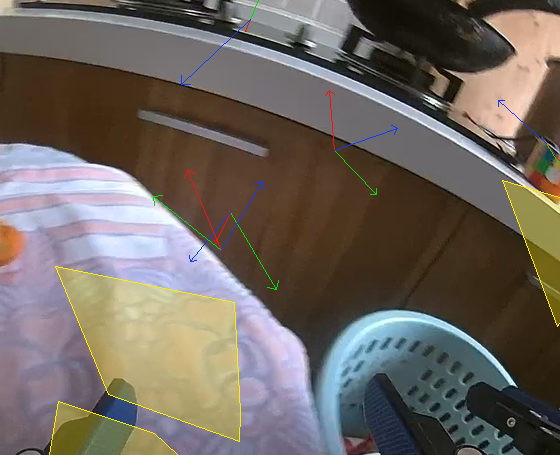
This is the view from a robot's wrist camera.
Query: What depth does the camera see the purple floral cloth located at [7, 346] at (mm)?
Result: It's roughly 144 mm from the lens.
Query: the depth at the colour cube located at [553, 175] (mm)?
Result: The colour cube located at [553, 175] sits about 360 mm away.
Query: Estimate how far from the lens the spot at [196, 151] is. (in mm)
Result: The camera is 396 mm from the spot at [196, 151].
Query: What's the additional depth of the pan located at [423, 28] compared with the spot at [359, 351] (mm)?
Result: Close to 99 mm.
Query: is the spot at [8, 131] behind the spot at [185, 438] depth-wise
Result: Yes
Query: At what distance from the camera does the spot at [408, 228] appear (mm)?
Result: 404 mm from the camera.
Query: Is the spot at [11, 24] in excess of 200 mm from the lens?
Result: Yes
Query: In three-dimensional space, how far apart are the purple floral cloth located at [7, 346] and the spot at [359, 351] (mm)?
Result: Straight line: 299 mm.
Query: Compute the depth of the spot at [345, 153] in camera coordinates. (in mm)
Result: Estimated at 372 mm.
